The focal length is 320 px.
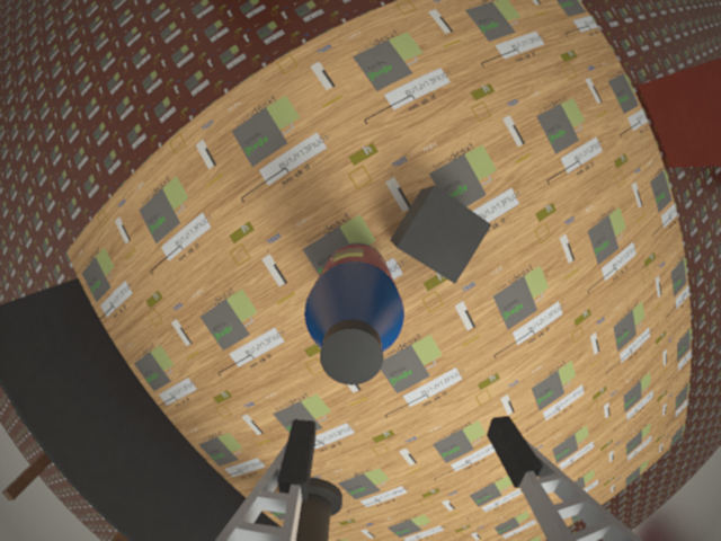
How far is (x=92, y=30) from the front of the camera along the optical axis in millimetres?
948

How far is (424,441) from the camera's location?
0.381 m

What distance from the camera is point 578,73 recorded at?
0.284 metres

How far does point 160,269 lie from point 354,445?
0.338 m

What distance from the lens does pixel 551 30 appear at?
27.3 cm

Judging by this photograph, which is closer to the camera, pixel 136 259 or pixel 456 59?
pixel 456 59

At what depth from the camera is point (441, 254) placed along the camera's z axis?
0.268m

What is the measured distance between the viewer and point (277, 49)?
1.035 meters

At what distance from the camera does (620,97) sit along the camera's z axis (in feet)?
0.941

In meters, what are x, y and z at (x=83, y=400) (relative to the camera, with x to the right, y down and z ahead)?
(-0.468, 0.220, 0.360)

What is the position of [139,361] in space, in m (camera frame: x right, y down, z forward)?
(-0.314, 0.129, 0.362)

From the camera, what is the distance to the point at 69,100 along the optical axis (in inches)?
40.60

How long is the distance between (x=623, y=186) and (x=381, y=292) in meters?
0.384

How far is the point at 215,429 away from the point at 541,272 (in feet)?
1.575

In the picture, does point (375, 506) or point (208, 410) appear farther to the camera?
point (375, 506)

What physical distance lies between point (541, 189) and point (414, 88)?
0.183m

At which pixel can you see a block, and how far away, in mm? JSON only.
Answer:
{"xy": [441, 232], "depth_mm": 265}

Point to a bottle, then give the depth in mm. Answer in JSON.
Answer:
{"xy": [358, 300], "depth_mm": 173}
